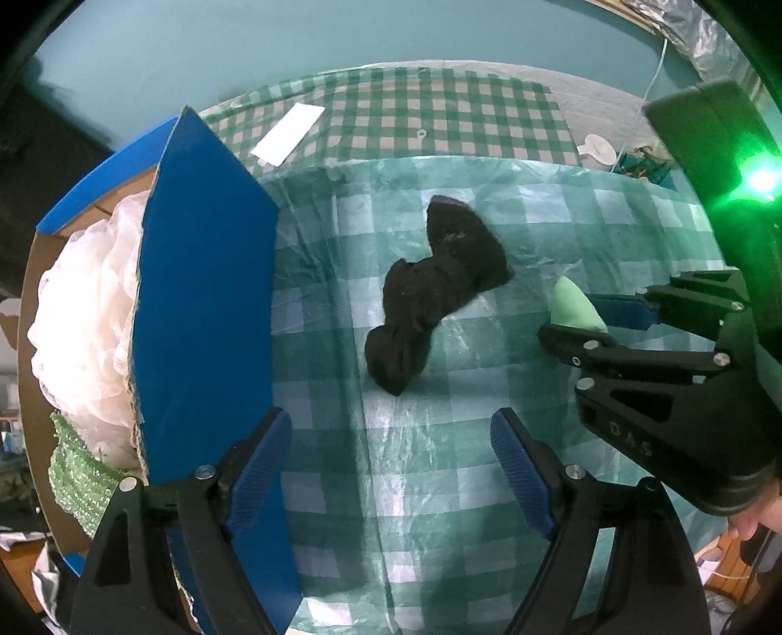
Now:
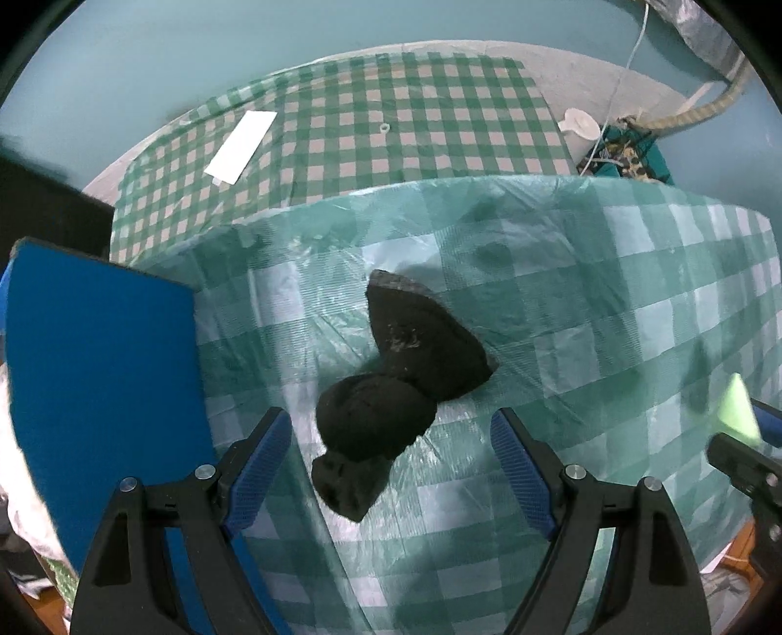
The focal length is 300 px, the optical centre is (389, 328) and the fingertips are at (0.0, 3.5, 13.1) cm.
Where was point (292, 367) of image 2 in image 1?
[360, 266]
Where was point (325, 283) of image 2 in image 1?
[392, 210]
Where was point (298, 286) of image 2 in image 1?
[371, 210]
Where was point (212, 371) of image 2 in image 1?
[285, 270]
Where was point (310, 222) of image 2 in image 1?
[384, 170]
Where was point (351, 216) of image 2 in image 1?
[414, 170]
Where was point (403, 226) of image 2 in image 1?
[450, 181]
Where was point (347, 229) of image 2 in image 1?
[411, 178]
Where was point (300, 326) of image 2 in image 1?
[370, 237]
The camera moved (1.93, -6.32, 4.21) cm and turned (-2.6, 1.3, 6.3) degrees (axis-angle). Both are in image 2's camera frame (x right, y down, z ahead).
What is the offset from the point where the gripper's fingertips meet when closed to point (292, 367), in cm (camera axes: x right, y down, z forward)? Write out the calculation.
Match in image 1: (360, 266)
Lens distortion: small
Corrected for the turn = (360, 266) rotated by (2.6, -1.3, -6.3) degrees = (345, 255)
Disparity in y = 255 − 367 = -112 px
Pixels from centre = 255 − 328 = -73 px
Depth = (focal length × move down − pixels from centre × move ahead) ÷ disparity = (300 × (-6.32) − (-73) × 4.21) ÷ (-112) = (-1896 − (-307.33)) ÷ (-112) = -1588.67 ÷ (-112) = 14.2 cm
Right of the camera ≈ -4.8 cm
Down from the camera ≈ 1.9 cm
From the fingertips = (right, down, depth) − fingertips = (-4.8, 1.9, 14.2) − (0.0, 3.5, 13.1) = (-4.8, -1.6, 1.1) cm
Would the fingertips close on that exact spot? no
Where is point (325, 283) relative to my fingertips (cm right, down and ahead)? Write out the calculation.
Match in image 1: (392, 210)
Lens distortion: too large to triangulate
Depth ≈ 13.8 cm
Right of the camera = (x − centre x) × depth ÷ focal length = (325 − 389) × 13.8 ÷ 300 = -2.9 cm
Down from the camera = (y − centre y) × depth ÷ focal length = (283 − 328) × 13.8 ÷ 300 = -2.1 cm
From the fingertips = (right, down, depth) − fingertips = (-2.9, -2.1, 13.8) − (0.0, 3.5, 13.1) = (-2.9, -5.6, 0.7) cm
Would the fingertips close on that exact spot? no
